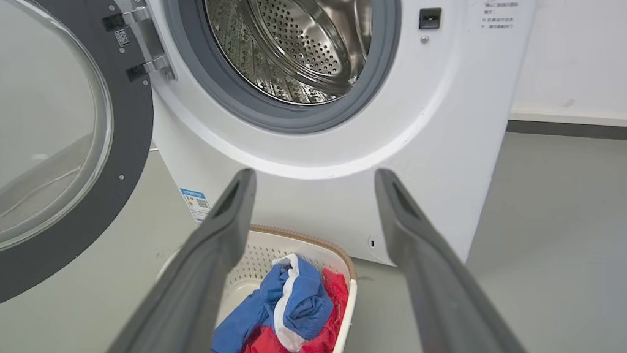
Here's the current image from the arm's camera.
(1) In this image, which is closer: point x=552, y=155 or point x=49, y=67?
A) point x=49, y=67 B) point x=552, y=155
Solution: A) point x=49, y=67
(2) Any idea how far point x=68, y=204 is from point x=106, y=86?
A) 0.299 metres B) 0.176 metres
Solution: B) 0.176 metres
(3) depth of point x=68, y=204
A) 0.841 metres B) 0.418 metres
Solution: B) 0.418 metres
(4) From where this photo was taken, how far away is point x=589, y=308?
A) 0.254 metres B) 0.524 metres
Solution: B) 0.524 metres
